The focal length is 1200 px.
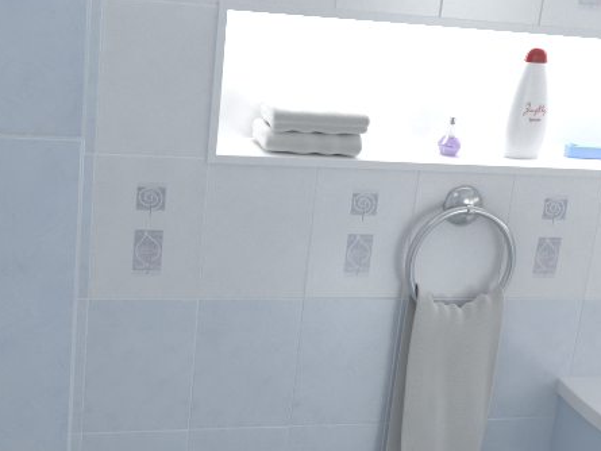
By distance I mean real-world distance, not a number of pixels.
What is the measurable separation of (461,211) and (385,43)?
450 mm

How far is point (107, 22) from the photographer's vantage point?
2.54 metres

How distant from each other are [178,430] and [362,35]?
1045mm

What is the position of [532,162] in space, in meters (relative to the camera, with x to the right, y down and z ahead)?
(0.58, -0.15, 2.97)

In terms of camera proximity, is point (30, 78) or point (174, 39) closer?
point (30, 78)

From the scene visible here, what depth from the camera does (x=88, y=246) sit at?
2658 millimetres

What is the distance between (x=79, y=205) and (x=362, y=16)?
5.35 ft

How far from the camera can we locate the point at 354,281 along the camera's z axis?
2871 mm

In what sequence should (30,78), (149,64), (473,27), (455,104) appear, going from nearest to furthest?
1. (30,78)
2. (149,64)
3. (473,27)
4. (455,104)

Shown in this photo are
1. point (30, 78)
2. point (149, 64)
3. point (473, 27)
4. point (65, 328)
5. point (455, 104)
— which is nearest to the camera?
point (30, 78)

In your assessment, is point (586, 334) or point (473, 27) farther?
point (586, 334)

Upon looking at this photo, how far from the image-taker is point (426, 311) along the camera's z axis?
2875 mm

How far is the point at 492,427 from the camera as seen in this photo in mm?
3107

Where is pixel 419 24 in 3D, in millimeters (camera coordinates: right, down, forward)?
(269, -452, 2731)

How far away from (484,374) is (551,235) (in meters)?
0.39

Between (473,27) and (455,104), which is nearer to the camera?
(473,27)

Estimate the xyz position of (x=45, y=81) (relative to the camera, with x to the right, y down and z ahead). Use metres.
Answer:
(-0.23, -0.13, 1.11)

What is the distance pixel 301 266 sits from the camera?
2.82 m

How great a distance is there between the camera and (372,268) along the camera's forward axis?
2876mm

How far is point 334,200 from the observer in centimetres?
280

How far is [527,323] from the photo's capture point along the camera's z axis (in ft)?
9.99

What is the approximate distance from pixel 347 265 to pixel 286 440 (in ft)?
1.54

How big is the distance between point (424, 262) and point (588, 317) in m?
0.50
